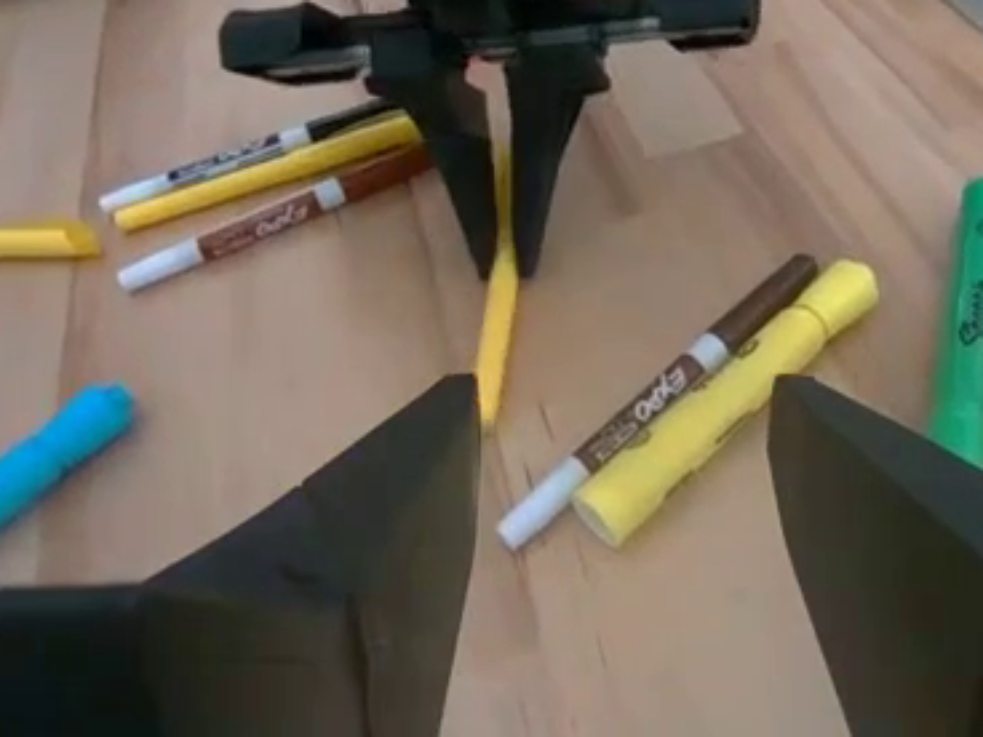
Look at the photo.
1. side-to-side offset of the green highlighter seen at column 973, row 316 from fingertips
right by 11.4 cm
2. How far back from the lens is the green highlighter seen at column 973, row 316?
~25.7 cm
